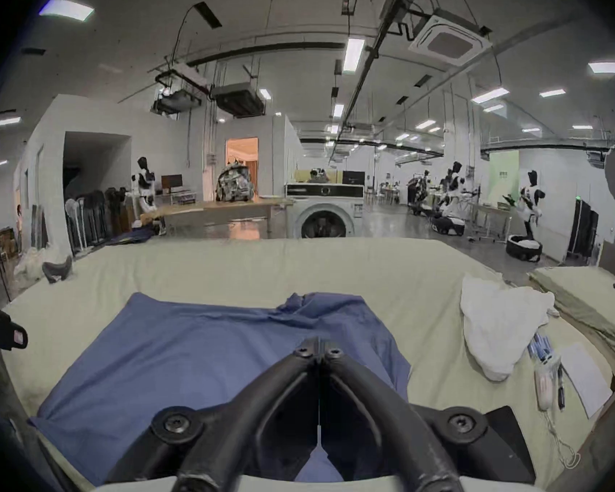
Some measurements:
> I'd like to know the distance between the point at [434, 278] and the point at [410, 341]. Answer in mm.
~326 mm
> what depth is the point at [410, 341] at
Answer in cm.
~33.7 cm
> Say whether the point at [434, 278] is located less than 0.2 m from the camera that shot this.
nope
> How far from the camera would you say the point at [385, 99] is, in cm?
~698.2 cm
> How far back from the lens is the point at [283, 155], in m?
~6.033 m
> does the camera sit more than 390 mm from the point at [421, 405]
nope
